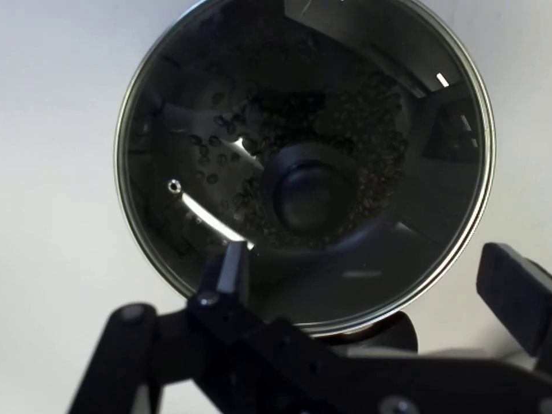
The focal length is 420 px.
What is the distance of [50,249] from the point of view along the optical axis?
41.9 centimetres

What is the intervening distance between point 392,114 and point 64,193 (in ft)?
1.005

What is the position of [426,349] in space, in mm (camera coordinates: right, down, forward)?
(176, 167, 490)

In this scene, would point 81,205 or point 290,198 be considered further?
point 81,205

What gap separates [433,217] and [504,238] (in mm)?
162

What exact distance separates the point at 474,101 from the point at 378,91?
0.094m

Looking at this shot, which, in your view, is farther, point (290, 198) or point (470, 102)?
point (470, 102)

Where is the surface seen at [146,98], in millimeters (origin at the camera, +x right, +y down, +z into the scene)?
(-85, -71, 278)

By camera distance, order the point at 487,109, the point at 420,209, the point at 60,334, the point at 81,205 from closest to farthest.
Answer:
the point at 487,109 → the point at 420,209 → the point at 81,205 → the point at 60,334

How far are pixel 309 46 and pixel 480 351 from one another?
0.400 m

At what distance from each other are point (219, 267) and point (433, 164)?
0.256 metres

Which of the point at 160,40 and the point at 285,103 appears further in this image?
the point at 285,103

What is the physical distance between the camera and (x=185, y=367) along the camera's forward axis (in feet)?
0.372

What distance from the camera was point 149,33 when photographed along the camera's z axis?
0.352 m

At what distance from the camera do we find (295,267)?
0.402 meters

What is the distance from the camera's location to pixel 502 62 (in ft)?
1.222

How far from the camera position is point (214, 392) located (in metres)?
0.113

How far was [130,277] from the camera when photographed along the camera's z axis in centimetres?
43.6

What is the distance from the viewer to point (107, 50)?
1.166 feet

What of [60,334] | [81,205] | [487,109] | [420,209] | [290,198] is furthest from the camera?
[60,334]

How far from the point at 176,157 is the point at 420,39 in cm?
21.6

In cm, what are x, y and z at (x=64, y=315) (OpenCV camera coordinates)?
(-22.3, 11.5, 45.0)

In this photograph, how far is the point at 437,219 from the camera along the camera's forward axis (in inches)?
12.76
